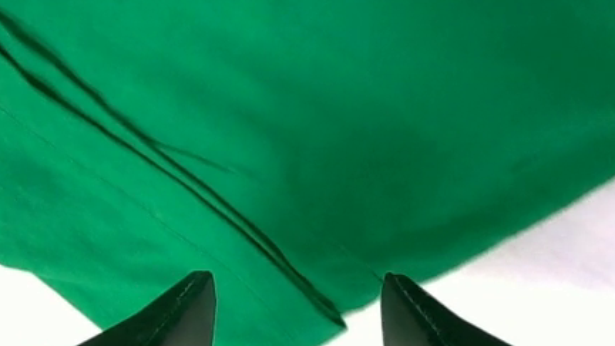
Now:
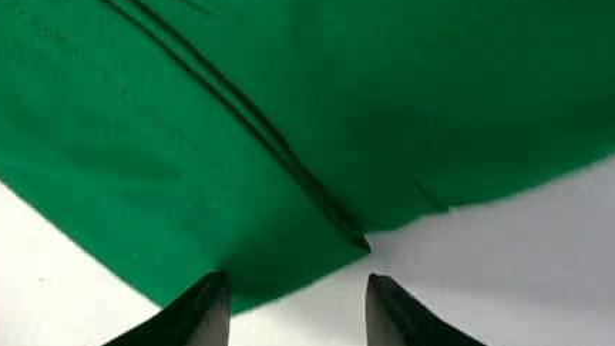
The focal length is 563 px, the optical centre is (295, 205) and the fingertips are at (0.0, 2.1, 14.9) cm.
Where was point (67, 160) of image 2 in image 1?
[117, 276]
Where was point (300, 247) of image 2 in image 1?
[293, 328]
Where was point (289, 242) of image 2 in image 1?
[285, 326]
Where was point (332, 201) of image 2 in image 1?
[316, 292]
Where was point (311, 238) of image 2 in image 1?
[299, 318]
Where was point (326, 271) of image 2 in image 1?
out of view
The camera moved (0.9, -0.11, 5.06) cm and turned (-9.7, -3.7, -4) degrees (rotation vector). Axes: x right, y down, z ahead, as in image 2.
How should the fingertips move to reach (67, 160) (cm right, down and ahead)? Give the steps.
Same point in image 1: (117, 276)
Lens distortion: small
Without the rotation = (117, 276) rotated by (9.7, 3.7, 4) degrees = (156, 169)
Shift in x = 156 − 67 = 89 px
Pixels from centre = 156 − 295 = -139 px
Depth = (focal length × move right − pixels from centre × move ahead) ÷ shift = (563 × 0.9 − (-139) × 5.06) ÷ 89 = (506.7 − (-703.34)) ÷ 89 = 1210.04 ÷ 89 = 13.6 cm
Right of the camera = (x − centre x) × depth ÷ focal length = (67 − 295) × 13.6 ÷ 563 = -5.5 cm
Down from the camera = (y − centre y) × depth ÷ focal length = (160 − 205) × 13.6 ÷ 563 = -1.1 cm
From the fingertips = (right, down, depth) − fingertips = (-5.5, -1.1, 13.6) − (0.0, 2.1, 14.9) = (-5.5, -3.2, -1.3) cm
Between the fingers? no
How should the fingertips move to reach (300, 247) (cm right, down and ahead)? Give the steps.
Same point in image 1: (293, 328)
Lens distortion: small
Without the rotation = (293, 328) rotated by (9.7, 3.7, 4) degrees = (324, 232)
Shift in x = 324 − 300 = 24 px
Pixels from centre = 324 − 295 = 29 px
Depth = (focal length × move right − pixels from centre × move ahead) ÷ shift = (563 × 0.9 − 29 × 5.06) ÷ 24 = (506.7 − 146.74) ÷ 24 = 359.96 ÷ 24 = 15.0 cm
Right of the camera = (x − centre x) × depth ÷ focal length = (300 − 295) × 15.0 ÷ 563 = 0.1 cm
Down from the camera = (y − centre y) × depth ÷ focal length = (247 − 205) × 15.0 ÷ 563 = 1.1 cm
From the fingertips = (right, down, depth) − fingertips = (0.1, 1.1, 15.0) − (0.0, 2.1, 14.9) = (0.1, -1.0, 0.1) cm
Between the fingers? maybe
